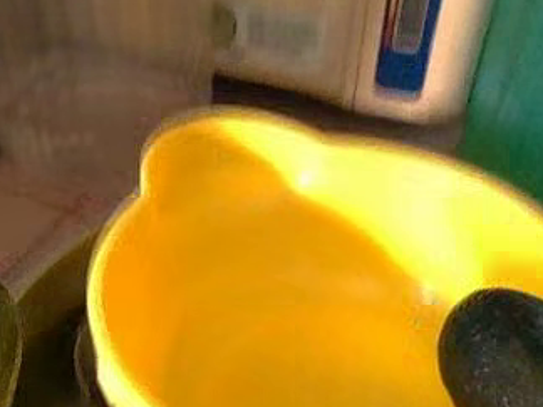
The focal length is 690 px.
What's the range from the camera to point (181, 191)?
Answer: 7.2in.
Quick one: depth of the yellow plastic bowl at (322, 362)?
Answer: 6.9in.
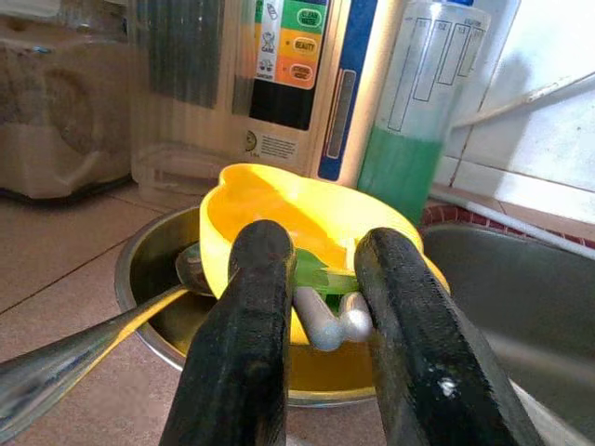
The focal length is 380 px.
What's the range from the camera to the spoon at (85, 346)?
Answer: 3.7in.
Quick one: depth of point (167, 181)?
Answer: 11.7in.
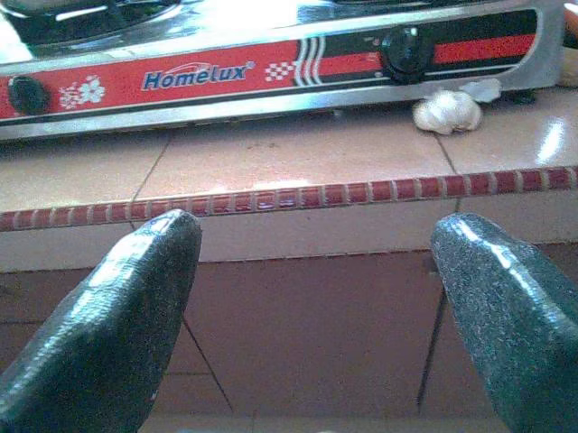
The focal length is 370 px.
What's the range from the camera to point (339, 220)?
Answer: 12.1in.
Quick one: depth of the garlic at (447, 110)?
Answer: 12.4in.
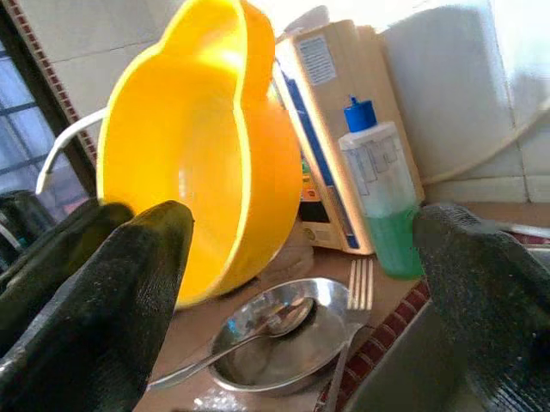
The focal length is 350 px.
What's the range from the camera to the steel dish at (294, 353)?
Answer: 13.9in.
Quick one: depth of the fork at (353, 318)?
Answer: 12.2in.
